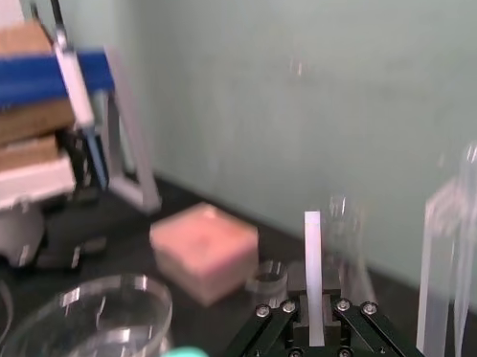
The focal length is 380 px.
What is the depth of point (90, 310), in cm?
27.1
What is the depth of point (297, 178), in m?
0.91
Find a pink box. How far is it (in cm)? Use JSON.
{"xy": [206, 250], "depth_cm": 42.8}
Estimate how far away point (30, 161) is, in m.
1.55
